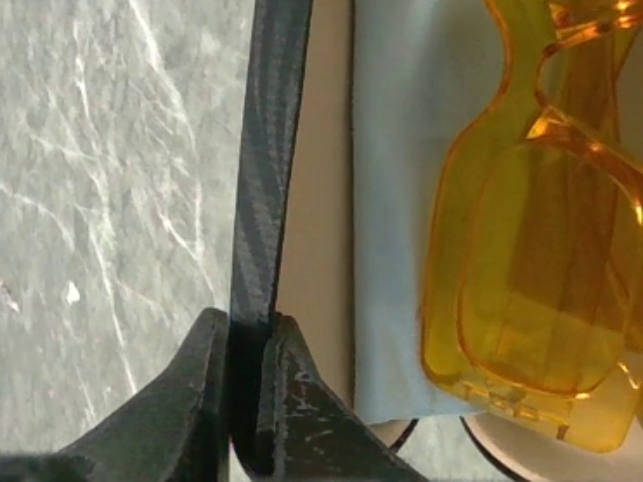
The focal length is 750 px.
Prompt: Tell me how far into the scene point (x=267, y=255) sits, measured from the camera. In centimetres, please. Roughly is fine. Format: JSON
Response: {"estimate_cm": 12}

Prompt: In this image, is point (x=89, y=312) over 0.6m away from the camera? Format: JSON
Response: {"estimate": false}

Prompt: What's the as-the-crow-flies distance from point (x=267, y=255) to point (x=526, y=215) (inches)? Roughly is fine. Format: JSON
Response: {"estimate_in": 2}

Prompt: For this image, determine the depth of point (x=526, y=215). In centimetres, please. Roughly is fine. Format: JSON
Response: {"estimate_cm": 14}

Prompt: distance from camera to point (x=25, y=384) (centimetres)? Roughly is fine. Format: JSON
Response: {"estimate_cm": 40}

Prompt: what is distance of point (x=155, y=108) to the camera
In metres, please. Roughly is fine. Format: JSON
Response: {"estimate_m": 0.28}

